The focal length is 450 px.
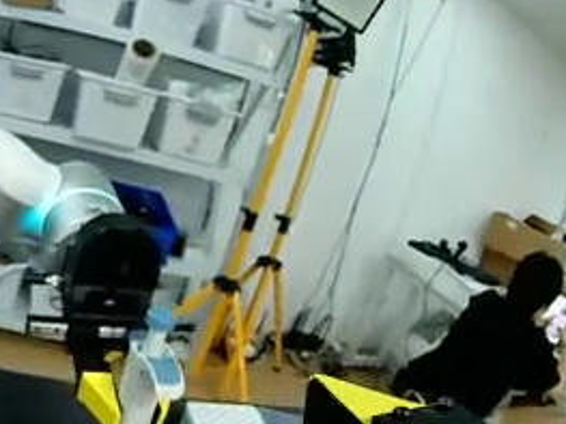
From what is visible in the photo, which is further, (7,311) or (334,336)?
(334,336)

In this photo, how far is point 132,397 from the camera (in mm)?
249

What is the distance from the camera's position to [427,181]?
2842mm

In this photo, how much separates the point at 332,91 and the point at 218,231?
885mm

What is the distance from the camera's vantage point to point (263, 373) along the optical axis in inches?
90.55

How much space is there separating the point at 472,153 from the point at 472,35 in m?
0.785

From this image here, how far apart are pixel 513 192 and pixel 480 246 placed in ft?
1.634

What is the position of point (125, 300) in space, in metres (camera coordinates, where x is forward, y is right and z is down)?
(0.340, -0.123, 0.071)

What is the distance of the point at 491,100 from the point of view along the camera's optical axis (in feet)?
9.569

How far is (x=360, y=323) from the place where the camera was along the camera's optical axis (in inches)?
115.49

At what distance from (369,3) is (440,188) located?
63.31 inches

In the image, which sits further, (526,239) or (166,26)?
(526,239)

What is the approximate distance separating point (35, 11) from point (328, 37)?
1.194 m

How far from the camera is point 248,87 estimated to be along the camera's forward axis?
2.084 metres

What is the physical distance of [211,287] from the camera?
70.31 inches

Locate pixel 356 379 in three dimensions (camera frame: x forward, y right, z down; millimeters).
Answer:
(2574, 481, 975)

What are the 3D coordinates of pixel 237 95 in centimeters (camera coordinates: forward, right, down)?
(157.5, -14.9, -41.1)

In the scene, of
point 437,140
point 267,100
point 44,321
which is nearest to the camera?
point 44,321

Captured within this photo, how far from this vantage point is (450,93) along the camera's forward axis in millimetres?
2749

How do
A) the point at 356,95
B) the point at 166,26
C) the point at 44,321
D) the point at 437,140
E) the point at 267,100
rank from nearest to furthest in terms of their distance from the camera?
the point at 44,321
the point at 166,26
the point at 267,100
the point at 356,95
the point at 437,140

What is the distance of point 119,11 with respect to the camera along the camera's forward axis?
5.152 feet

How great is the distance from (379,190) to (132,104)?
1.667 m

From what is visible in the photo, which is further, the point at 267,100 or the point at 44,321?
the point at 267,100
